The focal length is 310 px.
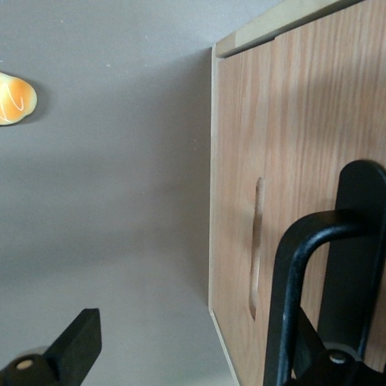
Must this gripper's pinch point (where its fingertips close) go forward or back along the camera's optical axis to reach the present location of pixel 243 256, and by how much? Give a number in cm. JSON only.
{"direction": "forward", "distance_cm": 11.5}

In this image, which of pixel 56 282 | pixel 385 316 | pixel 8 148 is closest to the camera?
pixel 385 316

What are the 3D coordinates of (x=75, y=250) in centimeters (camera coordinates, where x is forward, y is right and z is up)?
(37.1, -13.7, -6.7)

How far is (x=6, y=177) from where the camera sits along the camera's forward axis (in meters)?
0.334

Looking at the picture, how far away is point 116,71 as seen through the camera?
32.5cm

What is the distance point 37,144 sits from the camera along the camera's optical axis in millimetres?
331

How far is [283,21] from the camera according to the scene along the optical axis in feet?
0.564

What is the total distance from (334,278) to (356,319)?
0.020 meters

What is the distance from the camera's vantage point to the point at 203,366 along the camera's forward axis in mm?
461

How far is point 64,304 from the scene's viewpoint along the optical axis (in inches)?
15.30

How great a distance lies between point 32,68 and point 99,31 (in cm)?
7.4

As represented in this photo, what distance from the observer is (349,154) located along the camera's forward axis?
0.130 meters

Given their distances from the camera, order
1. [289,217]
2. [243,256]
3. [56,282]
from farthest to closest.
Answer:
[56,282] → [243,256] → [289,217]

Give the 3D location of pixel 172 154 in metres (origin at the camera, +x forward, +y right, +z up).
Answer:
(0.360, -0.023, 0.043)

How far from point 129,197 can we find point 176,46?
6.74 inches

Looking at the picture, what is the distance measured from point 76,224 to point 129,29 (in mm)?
216

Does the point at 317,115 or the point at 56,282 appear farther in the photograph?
the point at 56,282

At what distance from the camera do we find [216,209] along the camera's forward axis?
369 millimetres

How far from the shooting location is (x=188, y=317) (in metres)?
0.429

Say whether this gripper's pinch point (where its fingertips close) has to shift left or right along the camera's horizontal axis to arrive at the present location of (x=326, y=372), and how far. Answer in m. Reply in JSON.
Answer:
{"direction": "right", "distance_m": 0.042}

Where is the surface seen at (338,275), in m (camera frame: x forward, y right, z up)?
(0.139, 0.067, -0.038)

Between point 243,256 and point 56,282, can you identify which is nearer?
point 243,256

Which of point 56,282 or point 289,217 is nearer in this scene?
point 289,217

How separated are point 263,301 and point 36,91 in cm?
28.9

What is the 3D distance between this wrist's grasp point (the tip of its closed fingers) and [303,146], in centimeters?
10.1

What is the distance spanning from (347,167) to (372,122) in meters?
0.021

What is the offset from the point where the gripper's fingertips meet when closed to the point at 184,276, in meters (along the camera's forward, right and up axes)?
(0.246, -0.009, -0.054)
